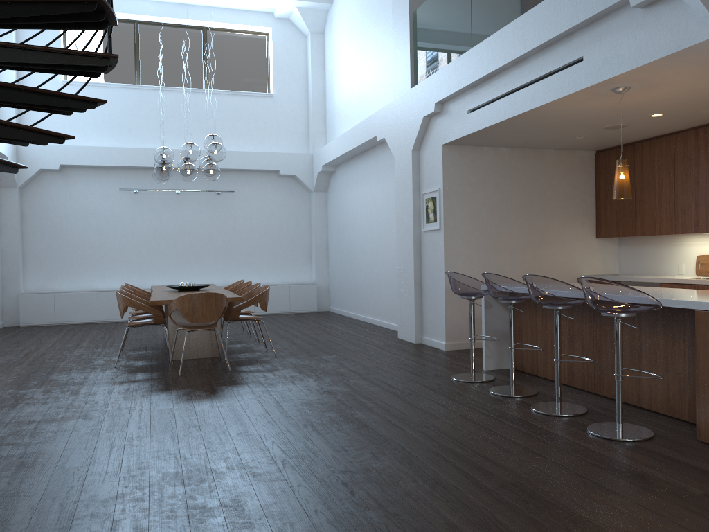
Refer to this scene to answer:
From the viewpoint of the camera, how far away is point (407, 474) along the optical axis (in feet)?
10.8

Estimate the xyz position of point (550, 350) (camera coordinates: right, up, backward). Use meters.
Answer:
(1.79, -0.77, -5.59)

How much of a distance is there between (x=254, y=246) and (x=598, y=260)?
7175mm

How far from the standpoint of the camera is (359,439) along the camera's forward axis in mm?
3936

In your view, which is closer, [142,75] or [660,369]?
[660,369]

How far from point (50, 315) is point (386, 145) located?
691cm

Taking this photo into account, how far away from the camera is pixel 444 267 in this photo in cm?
748

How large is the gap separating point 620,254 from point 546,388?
371 centimetres

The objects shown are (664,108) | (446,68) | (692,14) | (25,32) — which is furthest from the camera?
(25,32)

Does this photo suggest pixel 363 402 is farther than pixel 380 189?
No

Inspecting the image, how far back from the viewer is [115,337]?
9.44m

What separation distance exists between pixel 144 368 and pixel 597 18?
216 inches

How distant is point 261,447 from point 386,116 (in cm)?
614

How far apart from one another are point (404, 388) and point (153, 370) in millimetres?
2785

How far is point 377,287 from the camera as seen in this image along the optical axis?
10323mm

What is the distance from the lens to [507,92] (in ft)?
20.0

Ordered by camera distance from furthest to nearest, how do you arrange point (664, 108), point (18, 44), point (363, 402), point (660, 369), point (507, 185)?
point (507, 185) > point (664, 108) > point (363, 402) > point (660, 369) > point (18, 44)

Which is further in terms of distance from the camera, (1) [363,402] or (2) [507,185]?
(2) [507,185]

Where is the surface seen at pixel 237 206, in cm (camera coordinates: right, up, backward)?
(-245, 125, -1282)

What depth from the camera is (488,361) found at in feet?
20.2

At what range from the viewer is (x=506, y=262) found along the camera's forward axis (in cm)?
774

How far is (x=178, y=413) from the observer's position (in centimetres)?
468

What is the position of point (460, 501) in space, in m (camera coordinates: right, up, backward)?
(0.50, -1.12, -2.92)
